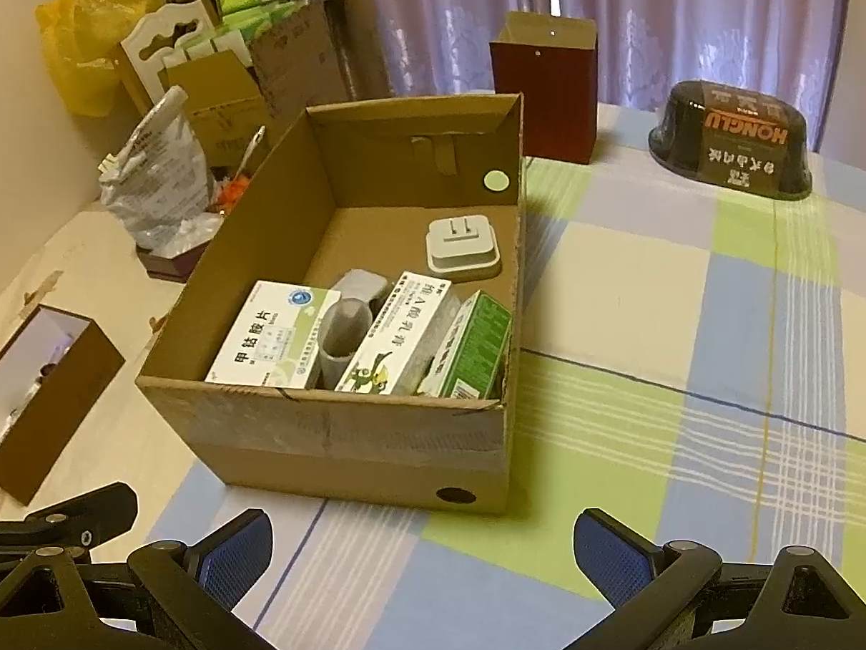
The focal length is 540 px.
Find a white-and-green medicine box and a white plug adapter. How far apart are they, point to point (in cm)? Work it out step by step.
White-and-green medicine box: pixel (402, 336), depth ≈ 33.6 cm
White plug adapter: pixel (462, 245), depth ≈ 45.6 cm
Gap across the image ≈ 10.3 cm
Depth gap = 45.6 - 33.6 = 12.0 cm
Straight-line distance = √(gap across the image² + depth gap²) = √(10.3² + 12.0²) = 15.8 cm
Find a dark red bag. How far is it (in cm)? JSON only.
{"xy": [545, 94], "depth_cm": 50.2}
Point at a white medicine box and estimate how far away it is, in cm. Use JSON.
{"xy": [269, 338], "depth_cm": 37.1}
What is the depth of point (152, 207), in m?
0.996
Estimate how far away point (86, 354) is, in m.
0.813
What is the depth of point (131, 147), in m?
0.903
